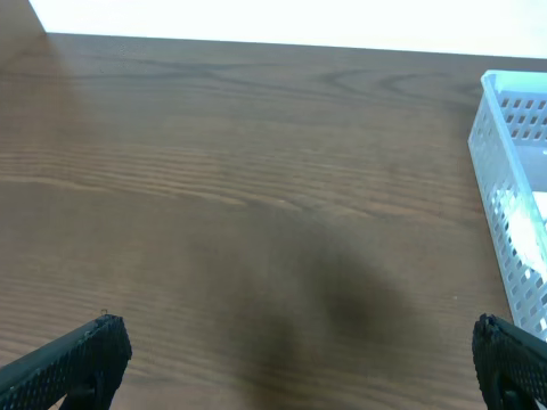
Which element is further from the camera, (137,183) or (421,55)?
(421,55)

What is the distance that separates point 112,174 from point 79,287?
146 millimetres

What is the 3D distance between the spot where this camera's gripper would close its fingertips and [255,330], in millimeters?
235

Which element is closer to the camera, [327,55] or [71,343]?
[71,343]

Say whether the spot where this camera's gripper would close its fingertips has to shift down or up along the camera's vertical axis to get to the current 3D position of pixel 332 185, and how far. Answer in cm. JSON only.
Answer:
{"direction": "up", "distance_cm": 5.6}

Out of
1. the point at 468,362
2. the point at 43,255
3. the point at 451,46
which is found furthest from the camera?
the point at 451,46

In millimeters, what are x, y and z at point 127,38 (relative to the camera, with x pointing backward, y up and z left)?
(-664, 293, 255)

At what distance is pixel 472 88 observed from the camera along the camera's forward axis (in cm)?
51.7

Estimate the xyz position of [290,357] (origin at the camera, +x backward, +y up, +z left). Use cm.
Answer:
(-30.1, -12.4, -1.4)

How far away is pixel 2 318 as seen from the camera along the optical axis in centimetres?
34.1

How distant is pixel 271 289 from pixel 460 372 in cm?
17.0

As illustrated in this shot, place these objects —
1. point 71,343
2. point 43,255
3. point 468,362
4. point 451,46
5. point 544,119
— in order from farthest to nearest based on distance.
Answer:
point 451,46 > point 544,119 > point 43,255 > point 468,362 > point 71,343

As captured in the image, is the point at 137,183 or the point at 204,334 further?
the point at 137,183

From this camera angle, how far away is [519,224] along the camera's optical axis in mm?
296

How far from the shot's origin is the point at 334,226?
38.0cm

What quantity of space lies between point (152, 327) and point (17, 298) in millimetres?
133

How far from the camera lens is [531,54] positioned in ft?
1.81

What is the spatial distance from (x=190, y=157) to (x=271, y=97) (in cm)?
15.3

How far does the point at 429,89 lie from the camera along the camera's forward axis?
521mm

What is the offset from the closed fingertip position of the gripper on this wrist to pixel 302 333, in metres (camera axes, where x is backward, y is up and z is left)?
(-0.218, -0.075, -0.019)

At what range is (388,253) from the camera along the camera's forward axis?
0.35m

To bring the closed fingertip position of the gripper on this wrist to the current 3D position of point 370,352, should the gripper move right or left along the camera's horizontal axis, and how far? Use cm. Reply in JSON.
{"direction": "right", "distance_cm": 7.4}

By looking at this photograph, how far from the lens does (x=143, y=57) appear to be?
61.8 cm

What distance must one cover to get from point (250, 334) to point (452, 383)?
0.17m

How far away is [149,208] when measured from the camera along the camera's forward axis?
411 mm

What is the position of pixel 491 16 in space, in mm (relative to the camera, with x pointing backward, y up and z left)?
(-520, 278, -321)

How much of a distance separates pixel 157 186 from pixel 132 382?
210mm
